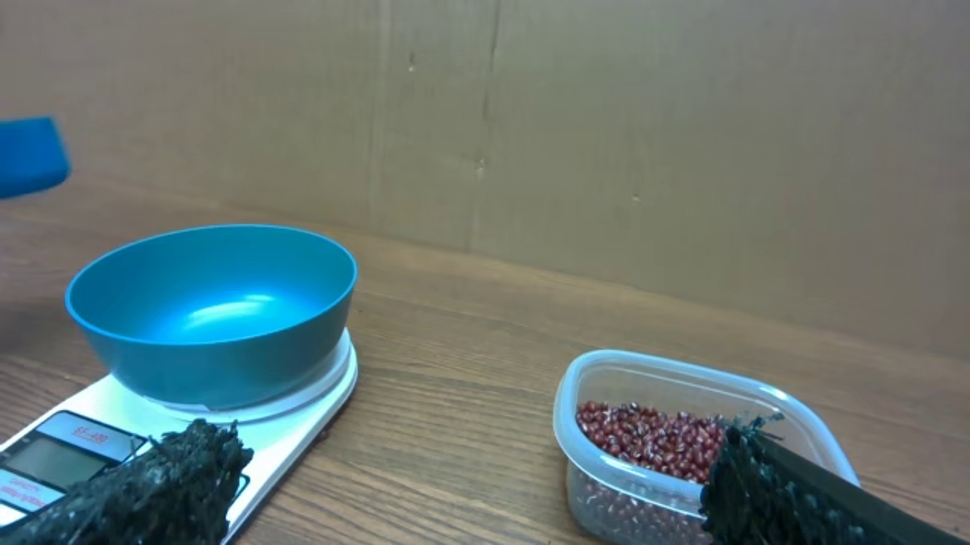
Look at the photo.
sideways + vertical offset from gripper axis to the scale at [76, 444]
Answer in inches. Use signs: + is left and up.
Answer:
[+9.3, -5.5]
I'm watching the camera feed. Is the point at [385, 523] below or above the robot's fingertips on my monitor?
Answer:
below
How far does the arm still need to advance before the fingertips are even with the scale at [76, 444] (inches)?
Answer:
5.6
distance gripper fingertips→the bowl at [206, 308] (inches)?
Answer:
14.0
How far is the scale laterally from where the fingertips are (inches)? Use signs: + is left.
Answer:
+9.3
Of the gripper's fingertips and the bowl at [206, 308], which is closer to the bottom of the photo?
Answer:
the gripper's fingertips
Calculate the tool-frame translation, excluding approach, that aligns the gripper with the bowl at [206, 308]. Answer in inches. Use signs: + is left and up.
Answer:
[+8.5, -4.5]
